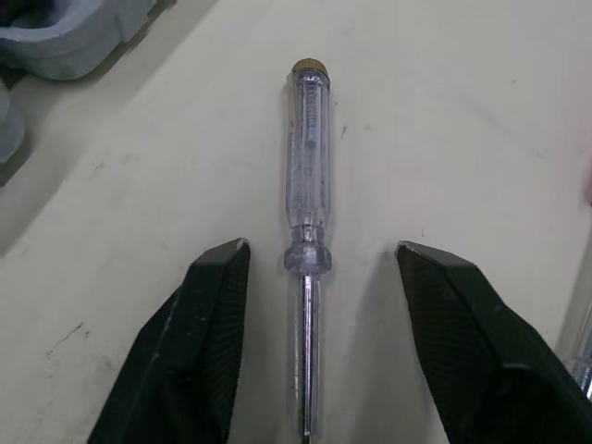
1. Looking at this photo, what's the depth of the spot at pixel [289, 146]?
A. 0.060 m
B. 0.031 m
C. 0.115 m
C
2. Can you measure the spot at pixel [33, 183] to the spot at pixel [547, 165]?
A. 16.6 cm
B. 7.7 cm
A
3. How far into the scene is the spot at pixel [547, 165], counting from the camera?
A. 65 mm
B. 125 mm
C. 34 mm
B
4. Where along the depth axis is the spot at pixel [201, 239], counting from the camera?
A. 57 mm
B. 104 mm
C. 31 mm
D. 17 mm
B
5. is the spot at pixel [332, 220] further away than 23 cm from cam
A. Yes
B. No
B
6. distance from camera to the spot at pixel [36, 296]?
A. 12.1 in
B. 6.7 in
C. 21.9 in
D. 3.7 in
D
